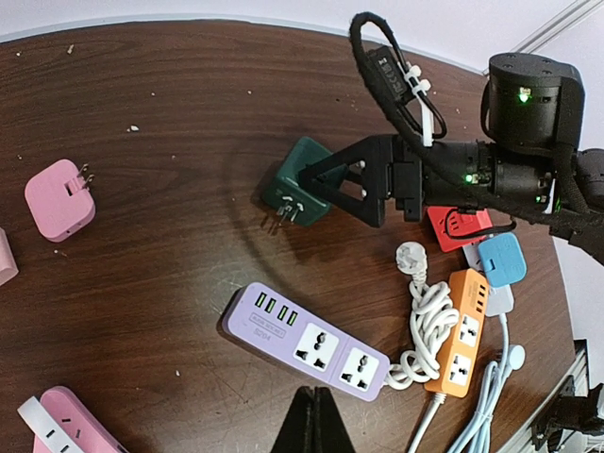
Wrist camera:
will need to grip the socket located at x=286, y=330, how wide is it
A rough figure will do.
About 0.05 m across.
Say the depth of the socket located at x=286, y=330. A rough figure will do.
0.26 m from the camera.
